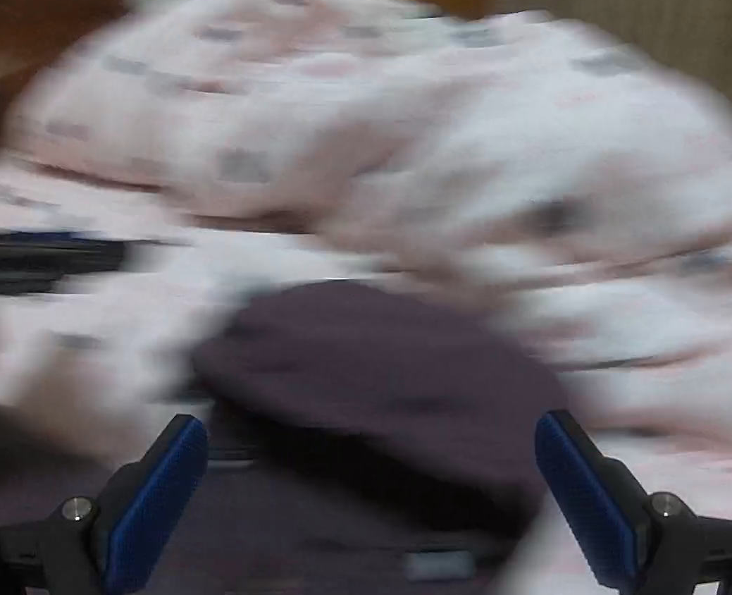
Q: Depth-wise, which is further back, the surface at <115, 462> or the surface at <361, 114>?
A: surface at <361, 114>
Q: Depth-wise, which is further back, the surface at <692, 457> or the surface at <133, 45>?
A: surface at <133, 45>
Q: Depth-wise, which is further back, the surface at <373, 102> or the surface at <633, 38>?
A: surface at <633, 38>
